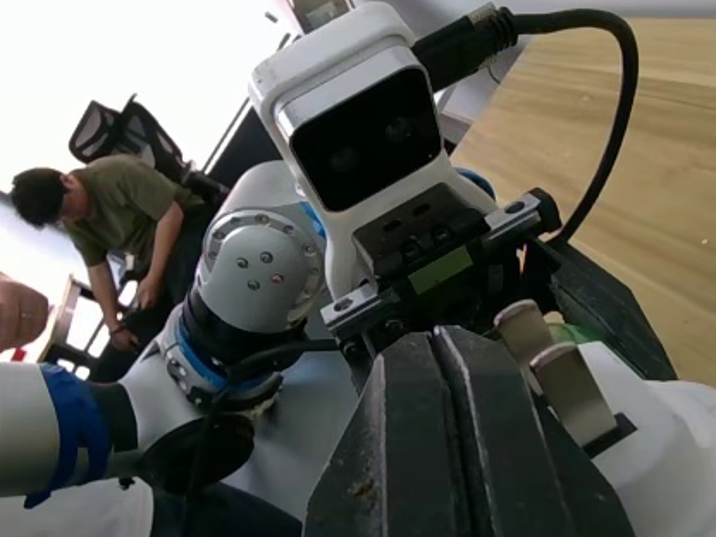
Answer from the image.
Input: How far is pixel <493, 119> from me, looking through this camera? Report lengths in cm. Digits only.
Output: 68.5
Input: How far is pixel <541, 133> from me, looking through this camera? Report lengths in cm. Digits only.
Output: 59.2
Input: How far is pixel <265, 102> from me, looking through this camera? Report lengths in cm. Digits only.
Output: 18.3
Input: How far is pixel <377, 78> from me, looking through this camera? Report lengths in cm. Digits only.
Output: 17.4
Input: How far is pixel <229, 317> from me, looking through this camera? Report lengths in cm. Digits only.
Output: 32.7
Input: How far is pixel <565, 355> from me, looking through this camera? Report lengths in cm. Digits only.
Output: 10.3
